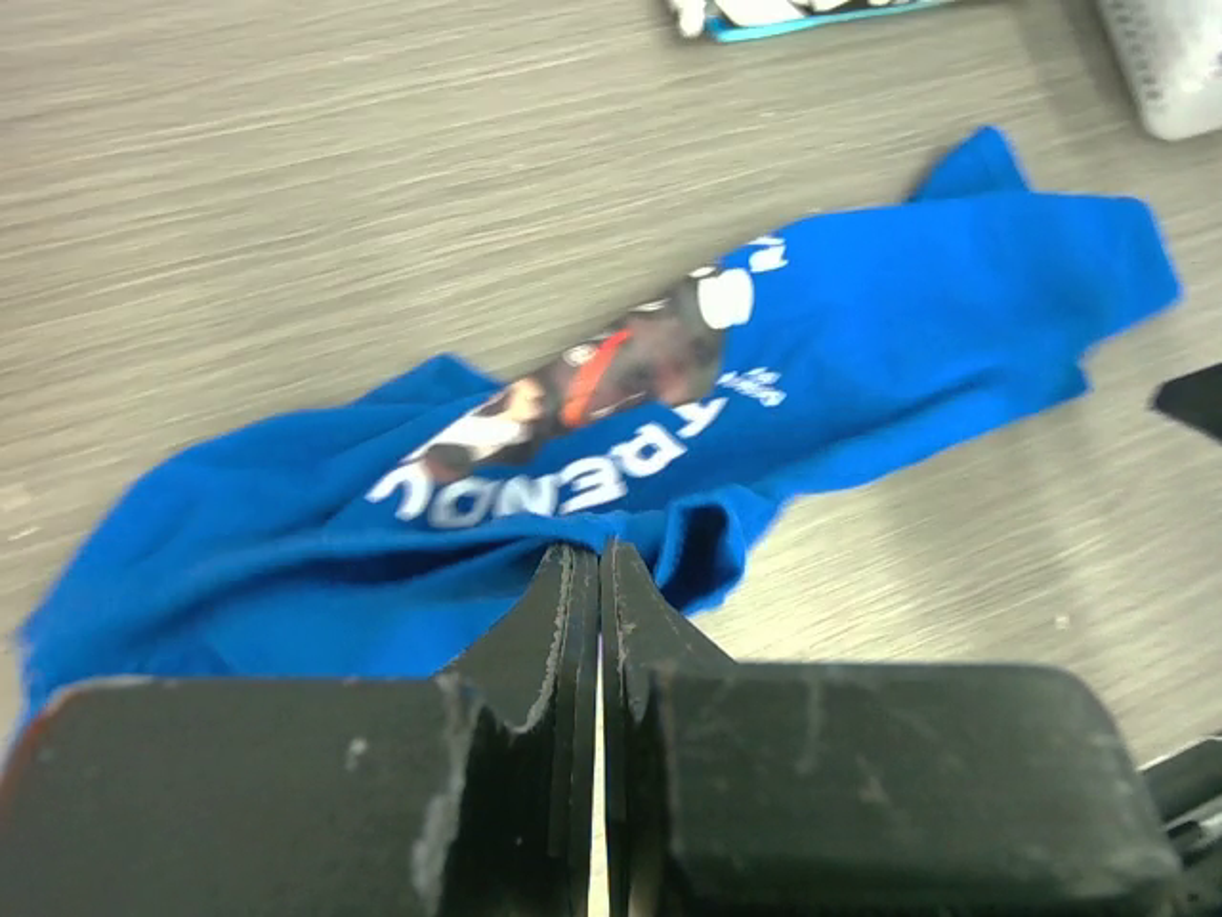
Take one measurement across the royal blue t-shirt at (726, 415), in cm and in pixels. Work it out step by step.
Actual size ~ 65.0 cm
Edges: (27, 696), (1159, 242)
Size in pixels = sqrt((1159 - 27)**2 + (696 - 242)**2) = 1220 px
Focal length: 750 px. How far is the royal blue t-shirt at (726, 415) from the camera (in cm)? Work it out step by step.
Depth = focal length * actual size / size in pixels = 750 * 65.0 / 1220 = 40.0 cm
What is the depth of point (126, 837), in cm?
3.0
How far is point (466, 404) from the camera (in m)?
0.36
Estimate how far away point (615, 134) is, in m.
0.42
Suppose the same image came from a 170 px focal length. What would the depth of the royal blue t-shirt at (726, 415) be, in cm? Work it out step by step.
Depth = focal length * actual size / size in pixels = 170 * 65.0 / 1220 = 9.1 cm
